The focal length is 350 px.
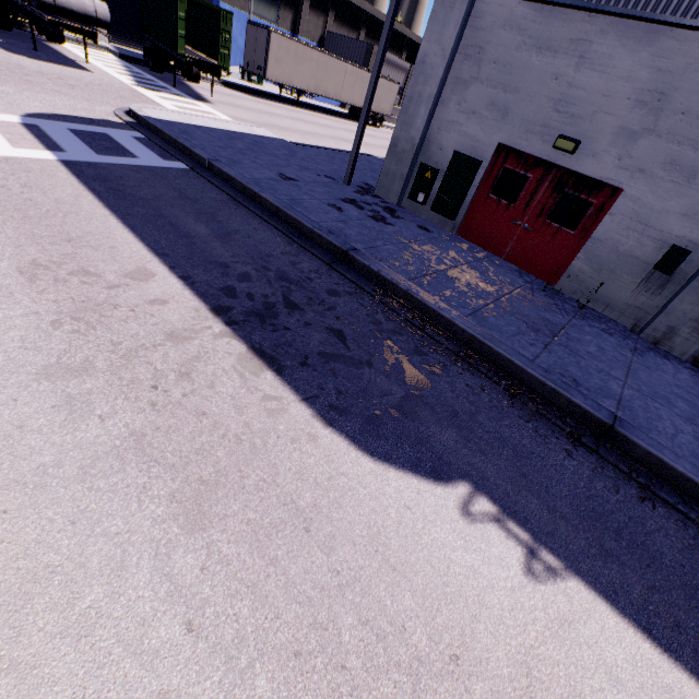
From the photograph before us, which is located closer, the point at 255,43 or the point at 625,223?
the point at 625,223

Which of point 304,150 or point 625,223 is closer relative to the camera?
point 625,223

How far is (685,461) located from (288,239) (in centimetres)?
704

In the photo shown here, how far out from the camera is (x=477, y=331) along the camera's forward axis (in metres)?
5.58

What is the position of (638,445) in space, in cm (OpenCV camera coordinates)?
(371, 123, 448)

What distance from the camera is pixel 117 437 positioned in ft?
9.38

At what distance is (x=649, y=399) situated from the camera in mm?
5512

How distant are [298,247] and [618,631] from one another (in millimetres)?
6672

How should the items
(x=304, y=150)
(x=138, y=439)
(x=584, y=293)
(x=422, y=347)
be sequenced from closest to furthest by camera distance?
1. (x=138, y=439)
2. (x=422, y=347)
3. (x=584, y=293)
4. (x=304, y=150)

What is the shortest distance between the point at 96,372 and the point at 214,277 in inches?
89.8

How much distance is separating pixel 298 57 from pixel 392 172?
2220 cm

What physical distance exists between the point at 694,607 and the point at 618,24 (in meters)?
9.50

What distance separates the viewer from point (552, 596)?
286cm

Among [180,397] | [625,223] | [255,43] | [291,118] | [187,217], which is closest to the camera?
[180,397]

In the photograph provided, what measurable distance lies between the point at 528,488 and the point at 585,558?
2.36 feet

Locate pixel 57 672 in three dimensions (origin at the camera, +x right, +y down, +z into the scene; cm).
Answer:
(-151, 167, 181)

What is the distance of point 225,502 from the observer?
270cm

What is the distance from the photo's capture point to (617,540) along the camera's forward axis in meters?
3.51

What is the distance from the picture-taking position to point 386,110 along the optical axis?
34.2 m

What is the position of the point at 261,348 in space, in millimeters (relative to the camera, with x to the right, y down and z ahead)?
(-1059, -7, 4211)

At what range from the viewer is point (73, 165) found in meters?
6.81

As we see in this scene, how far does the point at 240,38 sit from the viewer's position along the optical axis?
121 feet

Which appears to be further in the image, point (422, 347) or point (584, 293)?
point (584, 293)
